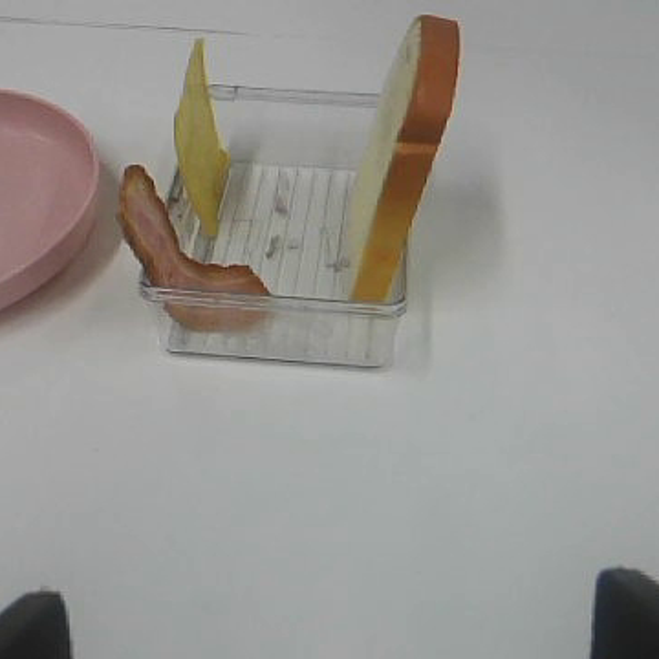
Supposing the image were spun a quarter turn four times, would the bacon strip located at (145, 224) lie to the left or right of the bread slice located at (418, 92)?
left
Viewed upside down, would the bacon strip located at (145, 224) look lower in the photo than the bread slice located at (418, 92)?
no
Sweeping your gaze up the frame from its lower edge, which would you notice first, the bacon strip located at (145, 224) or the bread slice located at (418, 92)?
the bacon strip
